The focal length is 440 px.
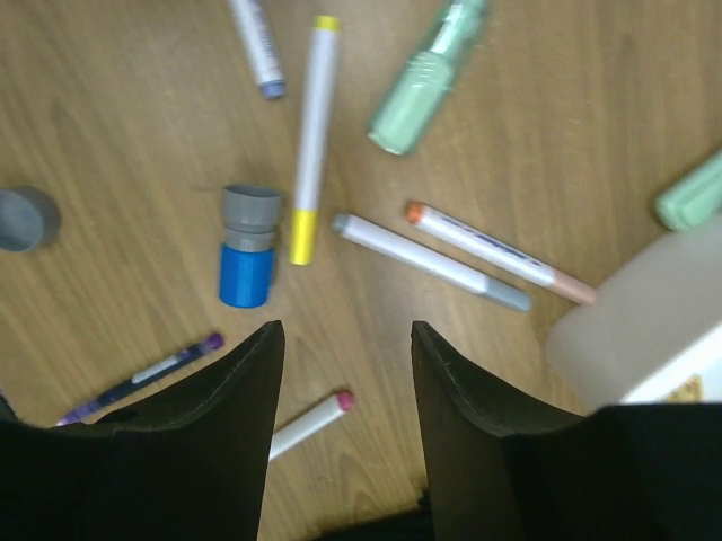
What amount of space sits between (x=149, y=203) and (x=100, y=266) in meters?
0.048

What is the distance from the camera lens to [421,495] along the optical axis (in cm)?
31.2

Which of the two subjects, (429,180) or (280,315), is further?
(280,315)

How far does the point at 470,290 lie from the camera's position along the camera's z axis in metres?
0.254

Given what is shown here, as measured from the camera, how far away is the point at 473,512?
6.6cm

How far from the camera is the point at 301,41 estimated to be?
215 millimetres

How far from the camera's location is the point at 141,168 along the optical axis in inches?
9.08

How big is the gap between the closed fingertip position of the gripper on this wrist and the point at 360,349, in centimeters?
12.6

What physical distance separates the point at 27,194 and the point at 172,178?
72mm

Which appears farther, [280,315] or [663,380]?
[280,315]

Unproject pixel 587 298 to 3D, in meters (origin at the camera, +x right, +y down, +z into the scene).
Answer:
(0.132, 0.015, 0.261)

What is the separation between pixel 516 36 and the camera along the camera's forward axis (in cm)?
21.9

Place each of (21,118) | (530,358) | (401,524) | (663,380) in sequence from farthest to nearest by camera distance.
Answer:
(401,524), (530,358), (21,118), (663,380)

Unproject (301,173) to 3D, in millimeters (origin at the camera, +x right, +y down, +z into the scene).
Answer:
(-32, -51, 227)

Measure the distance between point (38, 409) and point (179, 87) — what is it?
21.8 cm

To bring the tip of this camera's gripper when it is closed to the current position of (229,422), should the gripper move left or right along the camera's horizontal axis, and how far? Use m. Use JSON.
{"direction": "left", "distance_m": 0.021}

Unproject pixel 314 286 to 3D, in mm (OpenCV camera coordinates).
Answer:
(-29, 8, 257)

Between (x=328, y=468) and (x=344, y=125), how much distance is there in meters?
0.222

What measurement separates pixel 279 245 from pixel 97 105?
0.373ft

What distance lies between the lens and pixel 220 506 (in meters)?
0.083

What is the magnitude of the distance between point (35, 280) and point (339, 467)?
218 mm

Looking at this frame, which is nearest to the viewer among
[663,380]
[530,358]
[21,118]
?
[663,380]

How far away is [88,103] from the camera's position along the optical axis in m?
0.219

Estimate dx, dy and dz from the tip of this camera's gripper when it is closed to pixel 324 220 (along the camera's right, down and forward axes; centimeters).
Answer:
(-1.6, -4.9, 9.6)

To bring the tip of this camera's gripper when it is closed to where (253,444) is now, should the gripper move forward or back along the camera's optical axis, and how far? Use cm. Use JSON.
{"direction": "back", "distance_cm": 4.2}

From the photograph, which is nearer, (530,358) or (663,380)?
(663,380)

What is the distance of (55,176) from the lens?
0.753 feet
